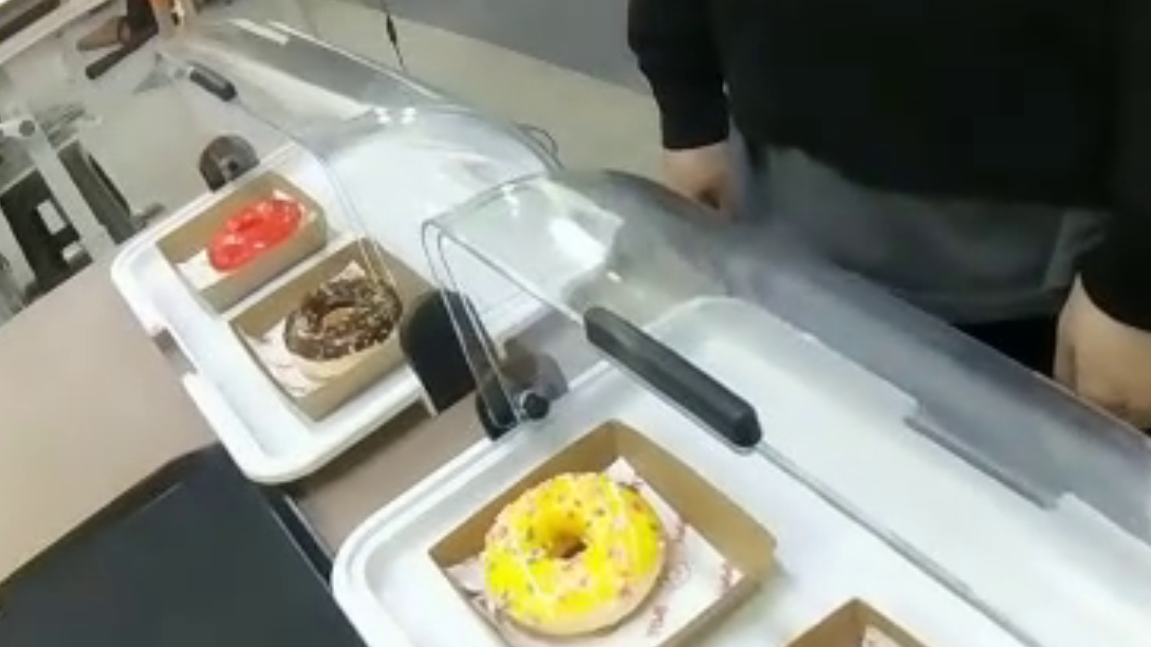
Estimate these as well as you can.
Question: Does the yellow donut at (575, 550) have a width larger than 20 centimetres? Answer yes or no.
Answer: no

